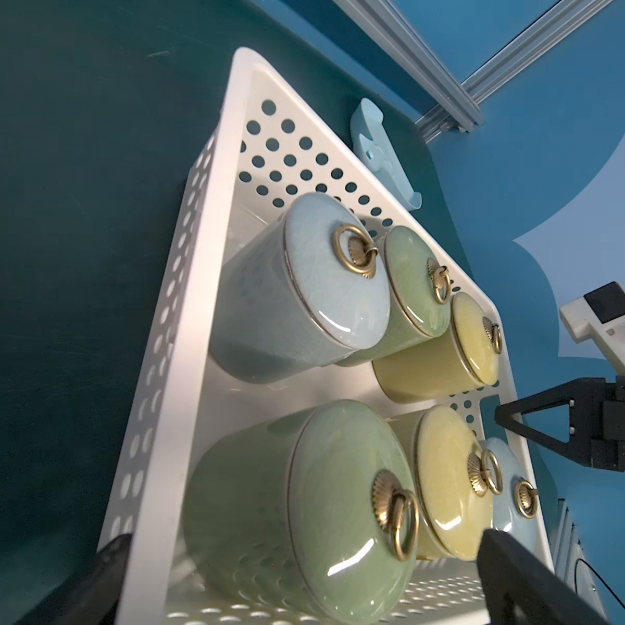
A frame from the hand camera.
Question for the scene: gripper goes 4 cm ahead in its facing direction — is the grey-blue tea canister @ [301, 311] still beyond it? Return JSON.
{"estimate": true}
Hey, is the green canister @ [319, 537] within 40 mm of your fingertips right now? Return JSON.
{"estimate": true}
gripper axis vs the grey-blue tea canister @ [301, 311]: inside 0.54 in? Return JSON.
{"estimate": false}
